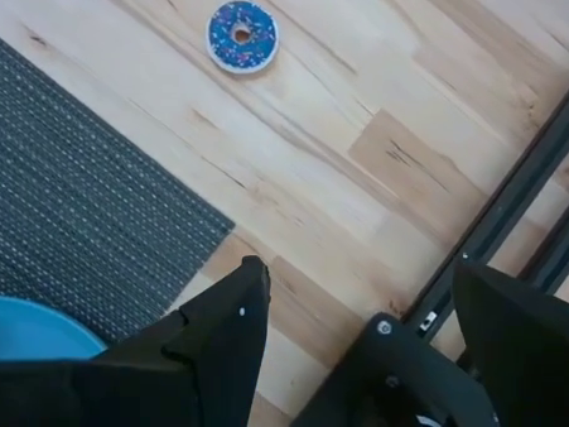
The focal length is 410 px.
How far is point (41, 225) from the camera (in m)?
0.276
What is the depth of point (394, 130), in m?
0.303
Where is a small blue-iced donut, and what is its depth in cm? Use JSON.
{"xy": [241, 27], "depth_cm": 27.9}
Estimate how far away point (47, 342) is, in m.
0.266
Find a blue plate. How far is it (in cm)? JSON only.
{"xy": [11, 327], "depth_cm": 26.5}
